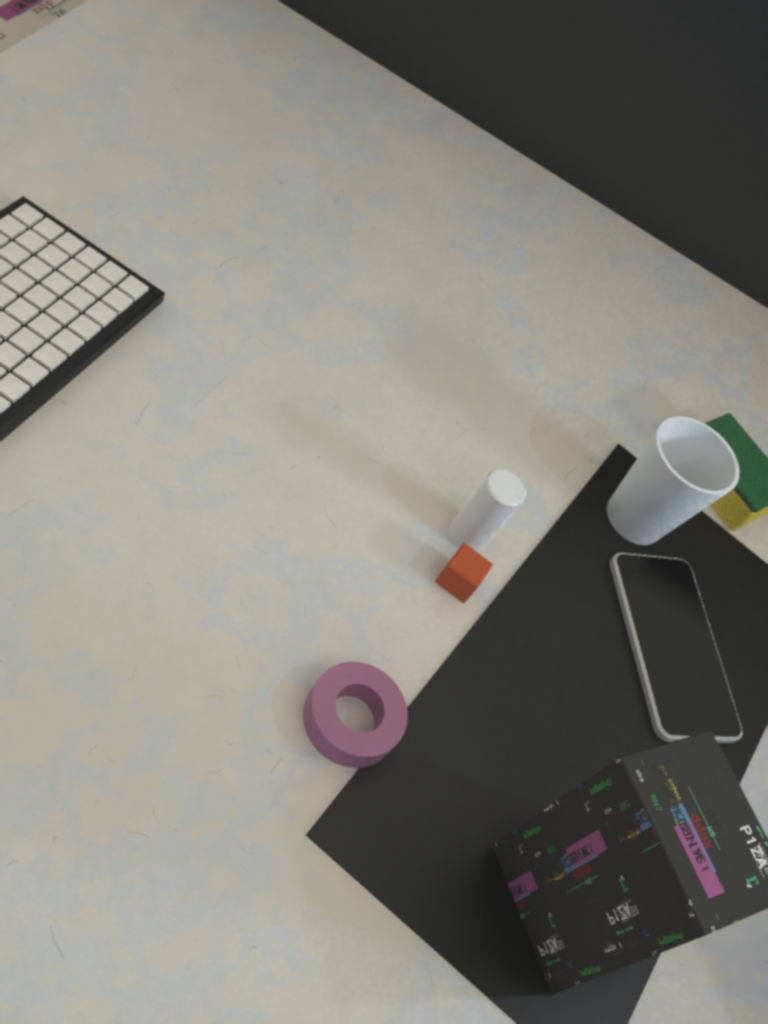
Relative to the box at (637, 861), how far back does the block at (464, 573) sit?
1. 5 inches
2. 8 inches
2. 8 inches
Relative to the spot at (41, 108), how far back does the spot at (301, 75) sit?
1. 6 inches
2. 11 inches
1. 6 inches
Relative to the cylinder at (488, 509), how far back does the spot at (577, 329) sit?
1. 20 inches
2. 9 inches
2. 9 inches
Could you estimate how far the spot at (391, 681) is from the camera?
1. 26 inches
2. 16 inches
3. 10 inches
1. 26 inches
